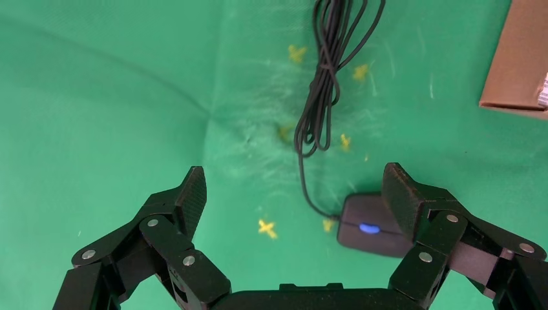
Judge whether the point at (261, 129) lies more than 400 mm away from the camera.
no
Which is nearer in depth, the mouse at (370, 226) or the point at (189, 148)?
The point at (189, 148) is closer to the camera.
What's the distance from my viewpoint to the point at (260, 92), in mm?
227 mm.
